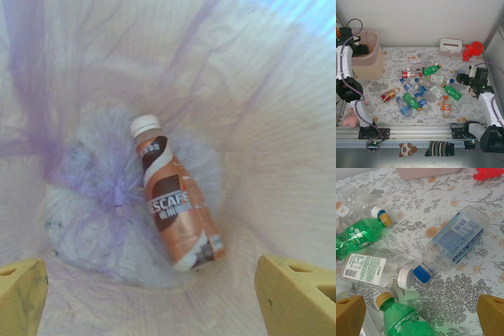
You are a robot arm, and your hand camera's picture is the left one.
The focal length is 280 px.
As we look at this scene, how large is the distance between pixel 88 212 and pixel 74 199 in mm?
22

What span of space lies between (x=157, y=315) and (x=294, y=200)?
6.25 inches

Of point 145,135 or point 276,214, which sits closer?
point 276,214

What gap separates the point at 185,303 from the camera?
0.276m

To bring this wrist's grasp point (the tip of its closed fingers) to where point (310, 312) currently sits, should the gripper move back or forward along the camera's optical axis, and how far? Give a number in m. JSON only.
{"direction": "back", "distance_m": 0.027}

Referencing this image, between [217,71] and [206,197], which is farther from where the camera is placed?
[206,197]

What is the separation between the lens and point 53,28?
17.1 centimetres

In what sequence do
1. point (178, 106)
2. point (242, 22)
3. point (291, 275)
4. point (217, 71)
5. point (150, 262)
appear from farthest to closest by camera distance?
1. point (150, 262)
2. point (178, 106)
3. point (217, 71)
4. point (242, 22)
5. point (291, 275)

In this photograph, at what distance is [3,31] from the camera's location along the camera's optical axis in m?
0.146

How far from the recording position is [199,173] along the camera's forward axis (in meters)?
0.328

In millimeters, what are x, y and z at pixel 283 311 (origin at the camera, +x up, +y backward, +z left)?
(-40, -79, -32)

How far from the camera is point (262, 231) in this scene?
23.5 centimetres

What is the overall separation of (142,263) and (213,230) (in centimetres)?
10.0

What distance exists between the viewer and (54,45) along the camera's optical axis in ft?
0.598

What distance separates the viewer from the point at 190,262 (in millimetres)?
255

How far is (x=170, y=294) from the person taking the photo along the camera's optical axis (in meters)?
0.300

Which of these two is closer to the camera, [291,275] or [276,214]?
[291,275]

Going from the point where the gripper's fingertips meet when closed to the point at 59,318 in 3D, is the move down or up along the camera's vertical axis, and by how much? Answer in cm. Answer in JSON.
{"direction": "down", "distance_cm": 8.2}

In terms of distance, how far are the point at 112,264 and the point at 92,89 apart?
194 mm

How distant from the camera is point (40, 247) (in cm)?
28.3

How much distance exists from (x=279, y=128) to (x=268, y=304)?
16.6 centimetres

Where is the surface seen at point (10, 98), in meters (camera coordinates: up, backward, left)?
(0.047, -0.178, 0.107)

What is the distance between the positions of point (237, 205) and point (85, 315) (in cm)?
17.6

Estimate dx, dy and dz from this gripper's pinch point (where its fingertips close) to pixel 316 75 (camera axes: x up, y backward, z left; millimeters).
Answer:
(88, -71, -90)

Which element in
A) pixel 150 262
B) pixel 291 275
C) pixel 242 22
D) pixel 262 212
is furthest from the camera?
pixel 150 262

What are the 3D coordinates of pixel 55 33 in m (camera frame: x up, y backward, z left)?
(0.088, -0.175, 0.074)

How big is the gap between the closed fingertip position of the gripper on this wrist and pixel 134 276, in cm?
24.1
